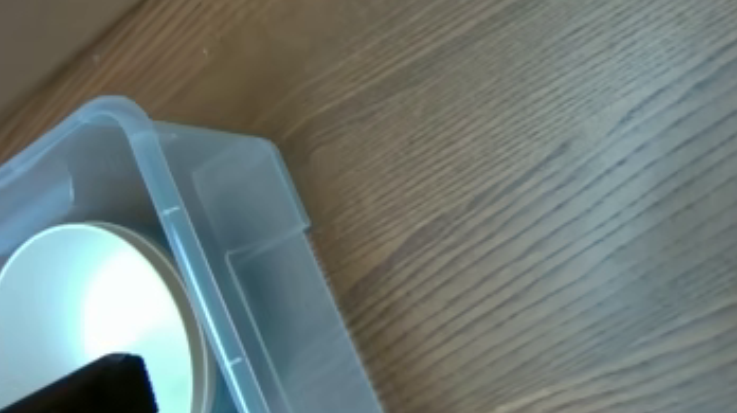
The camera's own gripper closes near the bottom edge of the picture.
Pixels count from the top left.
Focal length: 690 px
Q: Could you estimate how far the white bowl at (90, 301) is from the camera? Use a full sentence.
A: The estimated depth of the white bowl at (90, 301) from the camera is 44.2 centimeters.
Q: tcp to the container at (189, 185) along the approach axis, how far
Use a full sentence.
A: In the pointing direction, the distance still to close between the jaws and the container at (189, 185) is 24.3 centimeters.
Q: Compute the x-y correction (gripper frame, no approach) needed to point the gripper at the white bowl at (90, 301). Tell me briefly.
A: The gripper should go 24.7 centimeters left and 20.6 centimeters down.
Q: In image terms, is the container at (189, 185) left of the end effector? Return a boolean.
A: true
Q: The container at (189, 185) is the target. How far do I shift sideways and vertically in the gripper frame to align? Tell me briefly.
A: Move the gripper 14.7 centimeters left and 9.7 centimeters down.
